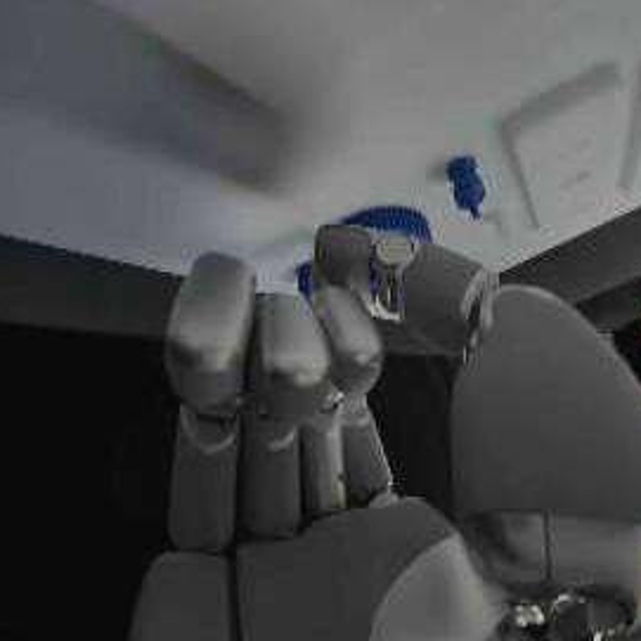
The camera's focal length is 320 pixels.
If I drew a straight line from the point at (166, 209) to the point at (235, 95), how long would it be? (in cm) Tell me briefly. Estimated: 5.6 cm.
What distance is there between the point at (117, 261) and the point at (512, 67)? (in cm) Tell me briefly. Straight line: 18.7 cm.
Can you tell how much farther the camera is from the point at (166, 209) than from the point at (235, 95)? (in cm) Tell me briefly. That's about 3.8 cm.
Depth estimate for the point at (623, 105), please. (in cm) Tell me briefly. I'd say 7.7 cm.
